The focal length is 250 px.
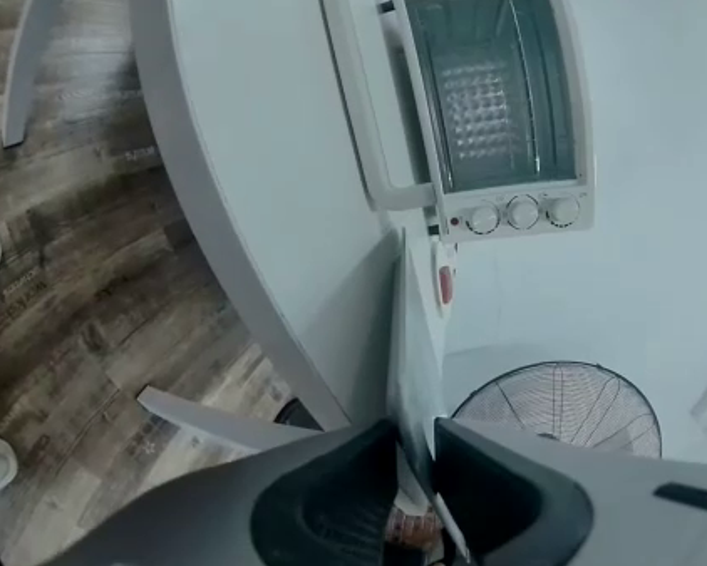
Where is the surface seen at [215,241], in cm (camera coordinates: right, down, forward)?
(-4.9, -1.4, 8.7)

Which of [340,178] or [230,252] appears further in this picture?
[340,178]

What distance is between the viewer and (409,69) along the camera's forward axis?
0.967 ft

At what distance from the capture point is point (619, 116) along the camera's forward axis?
32.3 cm

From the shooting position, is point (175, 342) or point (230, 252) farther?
point (175, 342)

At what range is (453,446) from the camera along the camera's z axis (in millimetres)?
82

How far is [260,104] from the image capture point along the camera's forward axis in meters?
0.092

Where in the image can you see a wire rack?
(483, 109)

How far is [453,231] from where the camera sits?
0.369m

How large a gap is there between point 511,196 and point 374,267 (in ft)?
0.894

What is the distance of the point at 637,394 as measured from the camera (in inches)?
15.90

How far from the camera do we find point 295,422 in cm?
101.1

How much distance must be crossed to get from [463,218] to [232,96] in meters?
0.346

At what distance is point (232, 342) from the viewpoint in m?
0.868

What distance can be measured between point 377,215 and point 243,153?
12.8cm

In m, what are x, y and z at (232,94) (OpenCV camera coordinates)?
(-0.046, -0.067, 0.079)

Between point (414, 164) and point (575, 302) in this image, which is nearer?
point (414, 164)

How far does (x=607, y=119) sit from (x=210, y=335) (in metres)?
1.253
